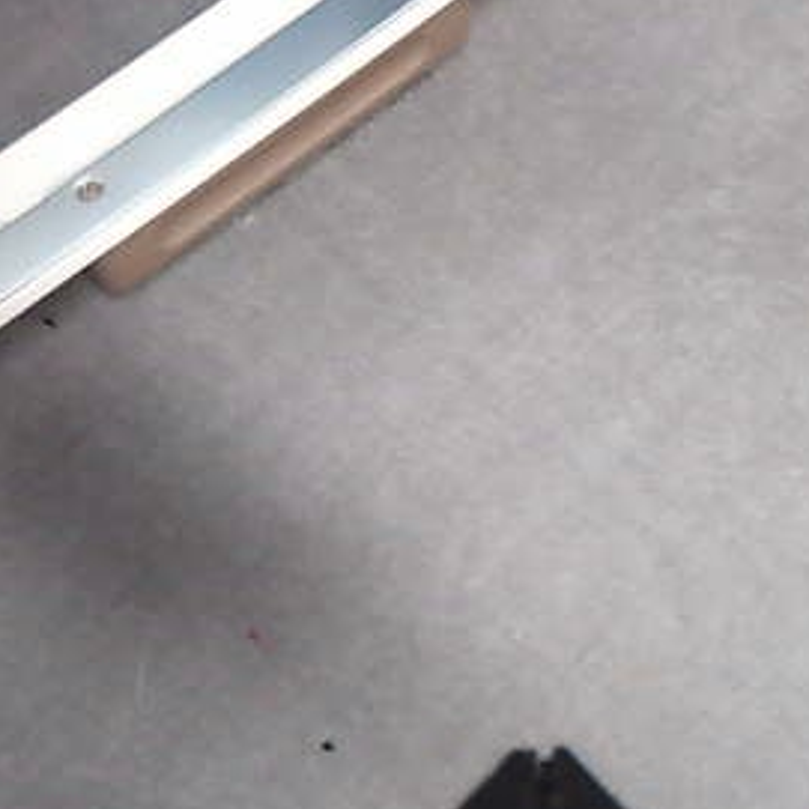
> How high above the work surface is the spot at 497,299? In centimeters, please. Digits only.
0.0
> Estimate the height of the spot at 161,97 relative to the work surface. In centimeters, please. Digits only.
4.6
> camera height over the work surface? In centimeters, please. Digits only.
35.5
